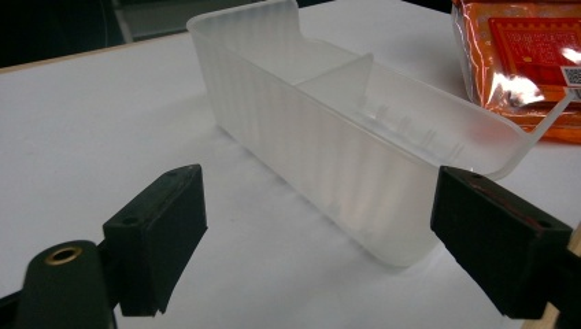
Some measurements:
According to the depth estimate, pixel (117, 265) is 2.5 inches from the camera.
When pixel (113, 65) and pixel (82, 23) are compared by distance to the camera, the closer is pixel (113, 65).
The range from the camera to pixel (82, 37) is 57.3 inches.
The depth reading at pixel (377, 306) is 6.7 inches.
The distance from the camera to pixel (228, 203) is 8.7 inches.
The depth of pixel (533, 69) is 11.6 inches.
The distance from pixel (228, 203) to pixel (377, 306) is 4.7 inches.
